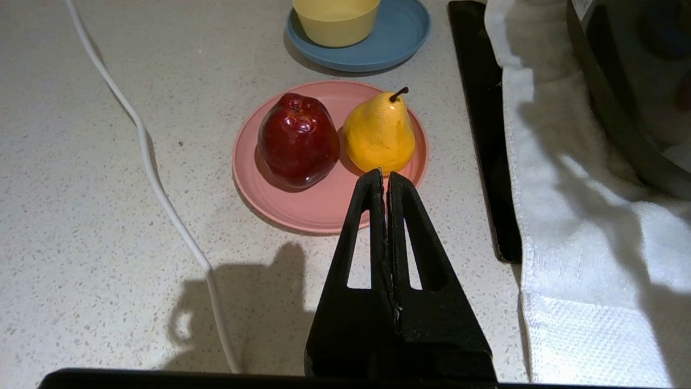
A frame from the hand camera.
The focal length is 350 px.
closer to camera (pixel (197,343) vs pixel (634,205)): pixel (197,343)
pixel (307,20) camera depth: 46.3 cm
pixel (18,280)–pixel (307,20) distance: 42.4 cm
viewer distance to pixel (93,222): 35.2 cm
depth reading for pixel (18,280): 32.0 cm
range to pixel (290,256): 33.2 cm
